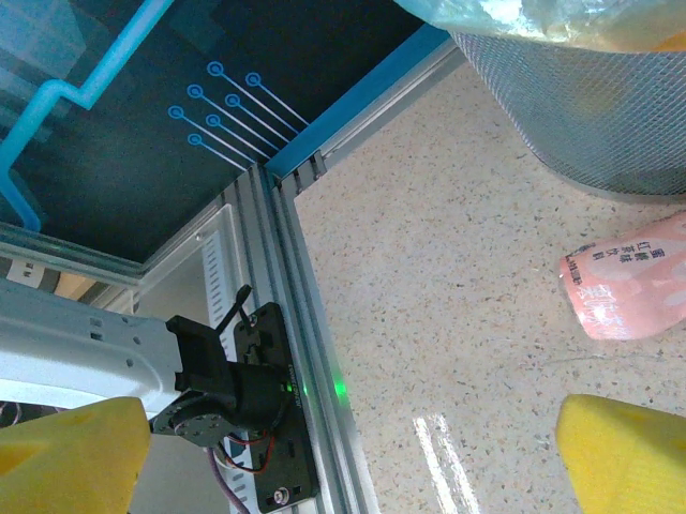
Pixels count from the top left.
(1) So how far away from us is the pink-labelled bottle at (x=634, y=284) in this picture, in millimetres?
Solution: 220mm from the camera.
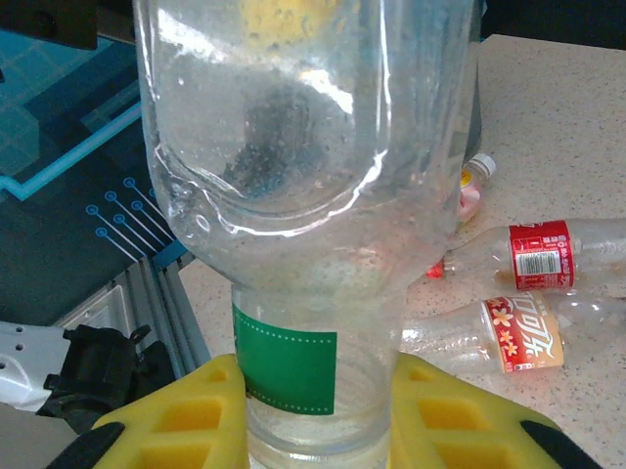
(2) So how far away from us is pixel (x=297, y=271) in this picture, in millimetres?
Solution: 66mm from the camera.
